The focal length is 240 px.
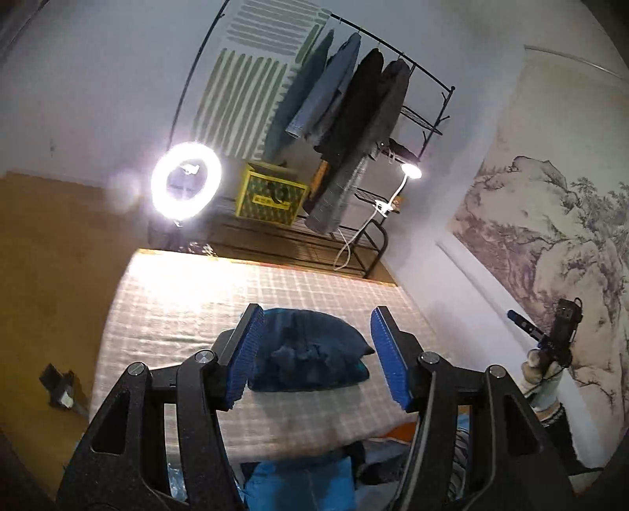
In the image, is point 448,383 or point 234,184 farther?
point 234,184

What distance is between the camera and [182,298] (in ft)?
2.002

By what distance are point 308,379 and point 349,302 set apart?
17.88 inches

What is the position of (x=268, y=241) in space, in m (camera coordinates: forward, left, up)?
(1.584, 0.331, 0.069)

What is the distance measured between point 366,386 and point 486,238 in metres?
1.206

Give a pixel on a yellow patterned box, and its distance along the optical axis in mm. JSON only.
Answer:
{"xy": [271, 195], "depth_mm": 1216}

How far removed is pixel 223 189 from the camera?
3.968 ft

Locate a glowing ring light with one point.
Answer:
(186,178)

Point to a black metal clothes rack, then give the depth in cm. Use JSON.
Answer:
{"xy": [446, 95], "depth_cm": 131.2}

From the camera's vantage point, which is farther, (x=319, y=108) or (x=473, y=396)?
(x=319, y=108)

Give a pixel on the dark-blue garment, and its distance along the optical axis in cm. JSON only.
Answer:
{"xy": [311, 353], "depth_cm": 55.4}

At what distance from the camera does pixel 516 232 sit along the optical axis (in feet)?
3.473

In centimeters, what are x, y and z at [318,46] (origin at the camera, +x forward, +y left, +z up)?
(73.5, -0.1, 85.6)

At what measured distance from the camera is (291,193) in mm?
1248

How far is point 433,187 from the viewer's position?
1.722m

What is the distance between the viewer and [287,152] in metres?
1.295

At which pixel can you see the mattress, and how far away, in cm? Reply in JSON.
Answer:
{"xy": [177, 298], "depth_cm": 60.1}

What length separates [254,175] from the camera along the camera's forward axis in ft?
3.690

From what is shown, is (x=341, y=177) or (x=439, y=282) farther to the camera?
(x=439, y=282)

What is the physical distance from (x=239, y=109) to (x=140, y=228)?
80.9 centimetres

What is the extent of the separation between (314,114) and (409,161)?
1.891 feet

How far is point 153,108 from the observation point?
0.854m
